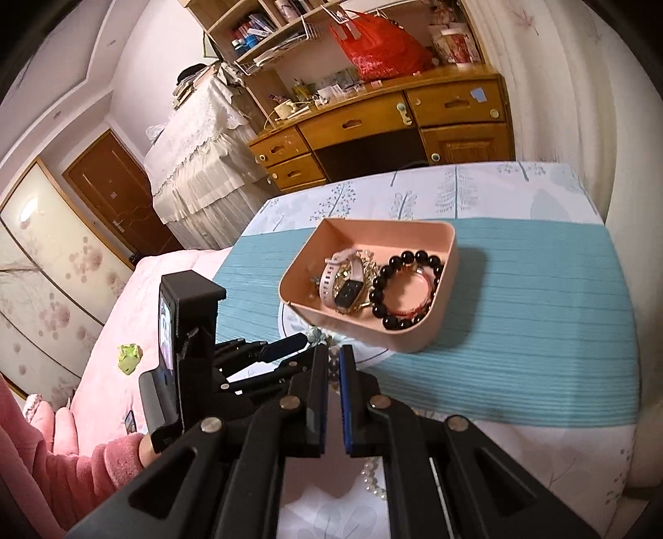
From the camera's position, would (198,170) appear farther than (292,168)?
Yes

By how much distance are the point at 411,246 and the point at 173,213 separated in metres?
2.207

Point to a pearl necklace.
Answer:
[370, 477]

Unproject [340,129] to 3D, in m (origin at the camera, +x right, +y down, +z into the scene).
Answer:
(0.034, -0.632, 0.893)

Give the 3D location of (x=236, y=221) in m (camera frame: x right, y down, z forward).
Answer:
(-0.630, -0.421, 1.548)

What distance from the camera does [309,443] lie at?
6.6cm

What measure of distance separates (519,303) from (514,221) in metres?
0.115

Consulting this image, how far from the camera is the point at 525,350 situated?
0.165m

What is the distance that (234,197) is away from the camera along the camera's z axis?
1358 mm

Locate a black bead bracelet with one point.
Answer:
(377, 294)

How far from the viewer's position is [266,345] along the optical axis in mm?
243

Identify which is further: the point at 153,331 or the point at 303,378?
the point at 153,331

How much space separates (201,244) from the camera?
6.571 ft

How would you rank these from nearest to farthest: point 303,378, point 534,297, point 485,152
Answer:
point 303,378, point 534,297, point 485,152

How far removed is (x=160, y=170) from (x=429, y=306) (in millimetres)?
2307

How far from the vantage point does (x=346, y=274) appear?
302 mm

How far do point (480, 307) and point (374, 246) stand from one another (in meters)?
0.157

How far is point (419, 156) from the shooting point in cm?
90.6

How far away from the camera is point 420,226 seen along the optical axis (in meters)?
0.250

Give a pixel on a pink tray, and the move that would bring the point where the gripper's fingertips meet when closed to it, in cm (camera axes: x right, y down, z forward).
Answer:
[414, 340], offset (6.8, 1.0, 7.1)

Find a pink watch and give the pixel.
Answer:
(346,286)
